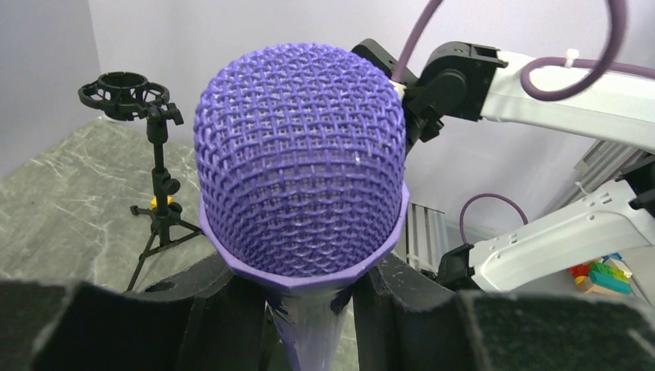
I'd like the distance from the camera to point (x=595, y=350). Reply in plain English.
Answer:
Roughly 1.3 in.
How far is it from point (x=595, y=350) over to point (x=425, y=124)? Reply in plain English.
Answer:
My estimate is 12.8 in.
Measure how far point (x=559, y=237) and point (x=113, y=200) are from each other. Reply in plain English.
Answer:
Roughly 25.8 in.
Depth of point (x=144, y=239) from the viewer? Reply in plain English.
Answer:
It's about 20.6 in away.
